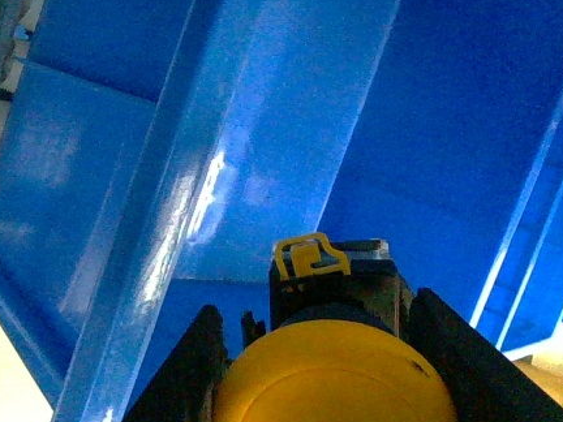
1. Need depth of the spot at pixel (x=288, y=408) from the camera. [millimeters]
76 mm
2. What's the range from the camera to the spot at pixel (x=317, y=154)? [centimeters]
51.3 cm
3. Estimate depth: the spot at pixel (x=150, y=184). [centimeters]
16.4 cm
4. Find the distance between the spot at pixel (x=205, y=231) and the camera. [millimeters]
442 mm
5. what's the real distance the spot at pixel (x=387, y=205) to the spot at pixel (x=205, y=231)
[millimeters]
184 mm
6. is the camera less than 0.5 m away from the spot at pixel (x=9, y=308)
yes
